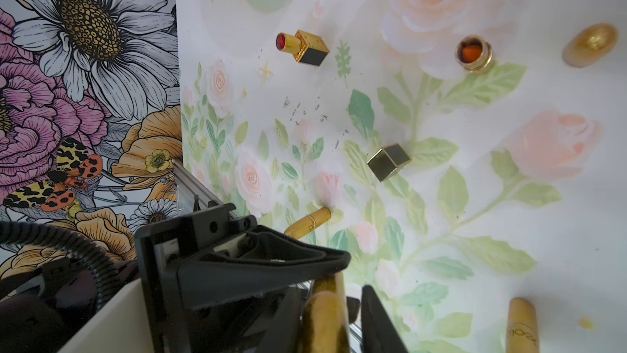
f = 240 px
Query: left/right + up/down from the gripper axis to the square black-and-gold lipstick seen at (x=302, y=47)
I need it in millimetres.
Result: Move 33 millimetres left and 76 millimetres up.
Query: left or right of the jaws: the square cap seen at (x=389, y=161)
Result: Right.
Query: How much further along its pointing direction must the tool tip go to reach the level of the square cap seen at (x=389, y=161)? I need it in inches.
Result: Still 5.2 inches.
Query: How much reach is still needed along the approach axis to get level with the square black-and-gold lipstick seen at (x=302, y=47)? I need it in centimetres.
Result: 21.9 centimetres along the approach axis.
